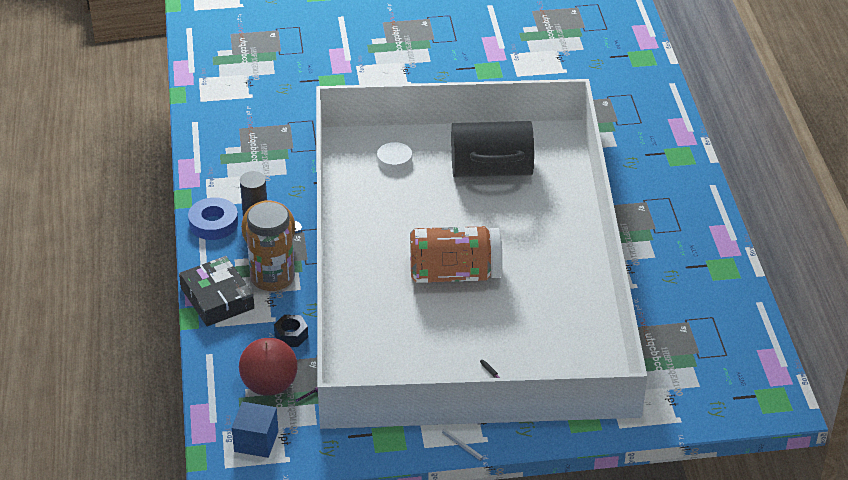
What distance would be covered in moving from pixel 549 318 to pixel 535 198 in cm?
24.2

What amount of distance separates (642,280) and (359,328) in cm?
39.1

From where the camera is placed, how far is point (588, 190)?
2.49 meters

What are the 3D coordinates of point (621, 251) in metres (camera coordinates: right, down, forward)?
(0.259, 0.015, 2.288)

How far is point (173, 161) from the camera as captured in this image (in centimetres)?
254.0

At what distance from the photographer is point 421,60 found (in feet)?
8.94

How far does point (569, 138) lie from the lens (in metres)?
2.58

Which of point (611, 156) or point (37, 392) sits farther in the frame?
point (37, 392)

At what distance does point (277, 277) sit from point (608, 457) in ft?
1.66

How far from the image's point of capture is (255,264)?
7.568 feet

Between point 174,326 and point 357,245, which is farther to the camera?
point 174,326

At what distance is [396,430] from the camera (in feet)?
7.07

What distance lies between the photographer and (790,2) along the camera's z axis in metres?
3.94

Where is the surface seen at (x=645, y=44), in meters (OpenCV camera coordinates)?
(0.350, -0.309, 2.758)

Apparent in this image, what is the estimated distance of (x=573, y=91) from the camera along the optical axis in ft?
8.44

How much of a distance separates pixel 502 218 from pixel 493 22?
0.48 metres

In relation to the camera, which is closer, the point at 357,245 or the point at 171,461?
the point at 357,245
